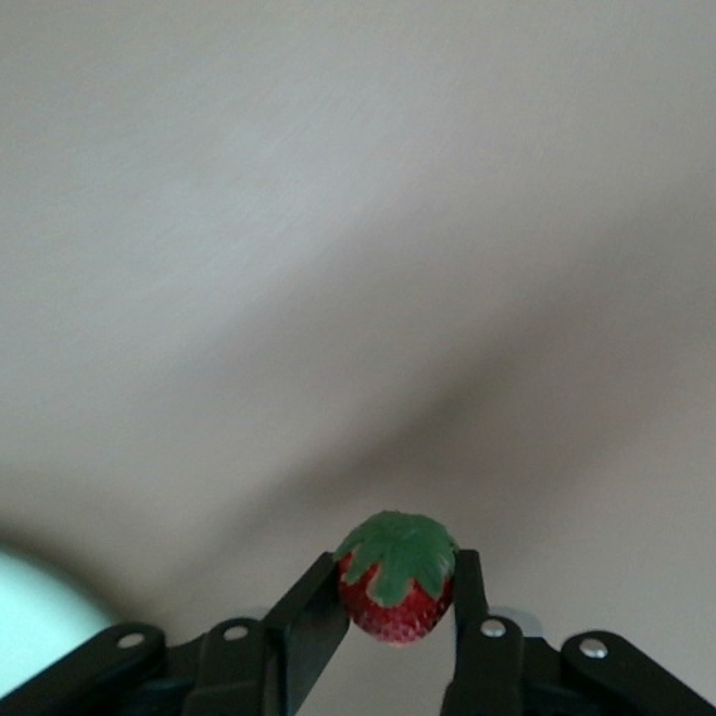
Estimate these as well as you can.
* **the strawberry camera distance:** 141 mm
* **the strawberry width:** 29 mm
